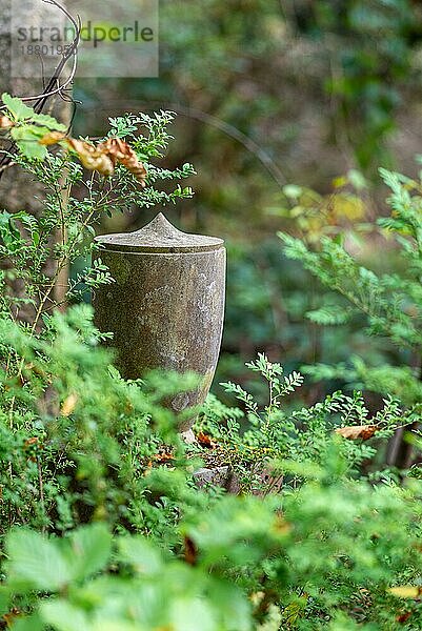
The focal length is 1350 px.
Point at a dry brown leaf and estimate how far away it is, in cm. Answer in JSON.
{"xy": [92, 157], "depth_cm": 207.0}
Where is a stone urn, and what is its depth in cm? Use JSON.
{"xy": [164, 305], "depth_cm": 245.8}
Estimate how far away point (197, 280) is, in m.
2.475
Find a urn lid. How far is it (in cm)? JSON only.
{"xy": [159, 240], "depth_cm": 251.7}
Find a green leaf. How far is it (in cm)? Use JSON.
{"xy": [36, 563], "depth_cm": 149.0}
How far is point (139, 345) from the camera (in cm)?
247.6
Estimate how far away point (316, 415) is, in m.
2.245
